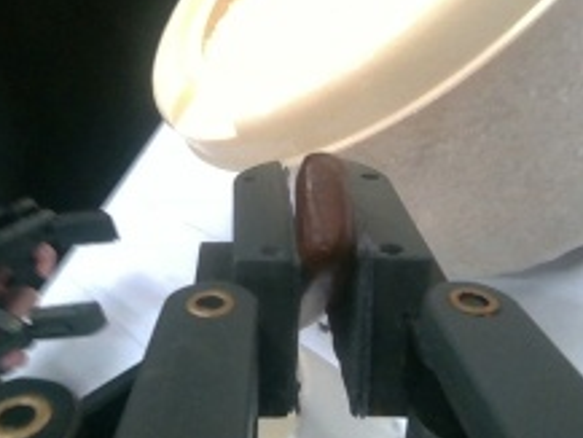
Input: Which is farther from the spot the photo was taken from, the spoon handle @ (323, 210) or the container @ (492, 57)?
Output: container
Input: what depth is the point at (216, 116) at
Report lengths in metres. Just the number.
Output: 0.19
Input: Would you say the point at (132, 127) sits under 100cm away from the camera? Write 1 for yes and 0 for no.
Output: 0
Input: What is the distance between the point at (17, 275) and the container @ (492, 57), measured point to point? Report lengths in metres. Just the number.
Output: 0.35
